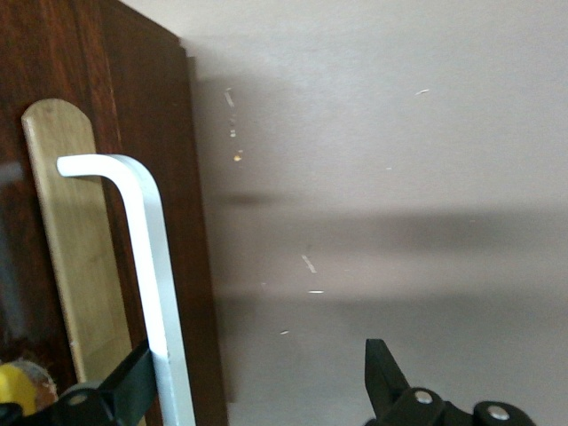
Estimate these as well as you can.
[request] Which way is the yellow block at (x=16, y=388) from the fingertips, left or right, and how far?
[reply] left by 8.5 cm
